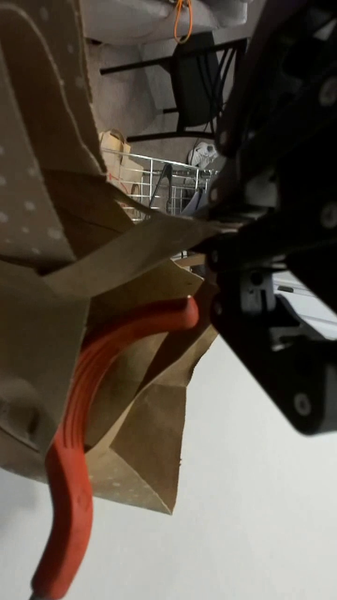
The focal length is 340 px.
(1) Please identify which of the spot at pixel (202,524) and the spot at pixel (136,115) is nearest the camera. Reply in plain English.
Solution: The spot at pixel (202,524) is closer.
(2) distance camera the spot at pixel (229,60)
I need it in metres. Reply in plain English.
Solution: Looks like 1.55 m.
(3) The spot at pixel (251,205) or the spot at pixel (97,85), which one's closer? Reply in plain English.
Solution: I'd say the spot at pixel (251,205).
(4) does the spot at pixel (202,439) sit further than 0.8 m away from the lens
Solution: No
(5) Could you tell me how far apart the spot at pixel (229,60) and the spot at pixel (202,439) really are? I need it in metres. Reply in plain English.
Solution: Roughly 1.62 m in a straight line.
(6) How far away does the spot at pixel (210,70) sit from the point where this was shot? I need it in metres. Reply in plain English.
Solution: Its depth is about 1.62 m.
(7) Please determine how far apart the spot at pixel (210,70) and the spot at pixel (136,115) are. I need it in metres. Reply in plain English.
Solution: Looks like 0.71 m.
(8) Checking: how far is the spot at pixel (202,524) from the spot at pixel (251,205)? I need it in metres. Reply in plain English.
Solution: approx 0.51 m
